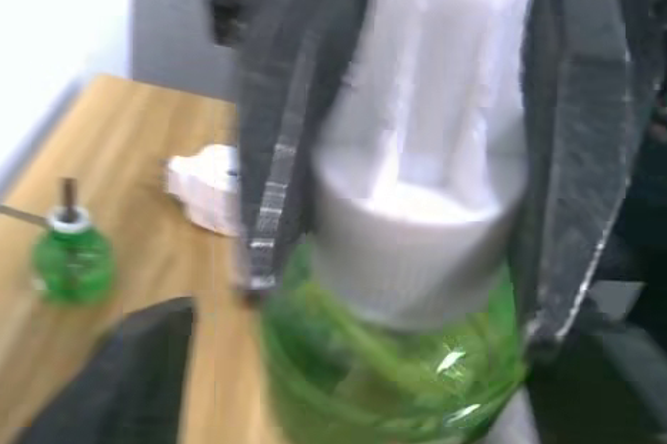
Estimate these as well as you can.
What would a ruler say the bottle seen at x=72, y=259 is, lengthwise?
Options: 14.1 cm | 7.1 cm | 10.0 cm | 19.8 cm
7.1 cm
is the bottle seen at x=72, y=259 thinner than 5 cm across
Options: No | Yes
Yes
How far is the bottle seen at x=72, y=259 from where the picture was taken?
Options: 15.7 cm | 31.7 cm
31.7 cm
